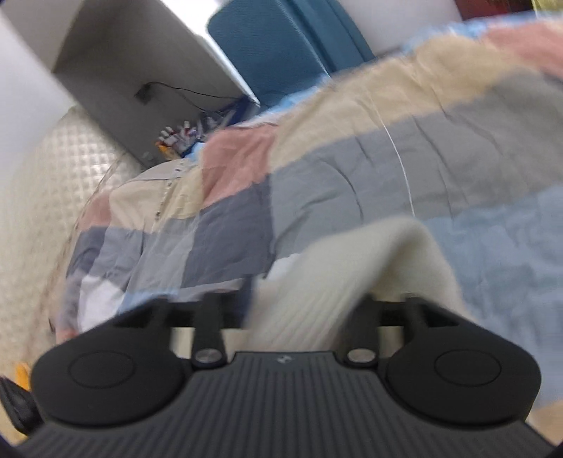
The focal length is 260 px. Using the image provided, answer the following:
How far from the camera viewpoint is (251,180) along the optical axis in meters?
0.430

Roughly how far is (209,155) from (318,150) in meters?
0.260

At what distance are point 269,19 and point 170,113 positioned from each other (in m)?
0.758

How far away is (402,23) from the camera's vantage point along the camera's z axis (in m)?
1.407

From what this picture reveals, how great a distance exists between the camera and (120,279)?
52.1cm

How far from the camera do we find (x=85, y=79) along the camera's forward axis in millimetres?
863

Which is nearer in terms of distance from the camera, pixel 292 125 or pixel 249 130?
pixel 292 125

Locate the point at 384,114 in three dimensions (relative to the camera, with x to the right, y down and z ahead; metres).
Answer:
(0.134, -0.144, 0.319)

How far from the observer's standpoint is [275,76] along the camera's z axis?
3.599 ft

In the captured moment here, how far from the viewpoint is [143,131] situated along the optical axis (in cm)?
113.4

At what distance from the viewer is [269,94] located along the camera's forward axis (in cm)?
117.8

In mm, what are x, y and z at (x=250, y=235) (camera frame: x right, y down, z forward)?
(-47, 21, 342)

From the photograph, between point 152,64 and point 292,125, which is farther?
point 152,64

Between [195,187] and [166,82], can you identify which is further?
[166,82]

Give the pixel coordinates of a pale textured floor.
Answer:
[46,183]

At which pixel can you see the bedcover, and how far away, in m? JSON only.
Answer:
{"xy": [352, 176], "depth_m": 0.285}

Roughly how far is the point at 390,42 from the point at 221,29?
1343 mm

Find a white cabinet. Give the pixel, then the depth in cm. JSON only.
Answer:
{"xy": [141, 53], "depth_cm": 100.1}

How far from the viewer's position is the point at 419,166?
23.6 centimetres

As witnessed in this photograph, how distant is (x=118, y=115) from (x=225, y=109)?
557mm
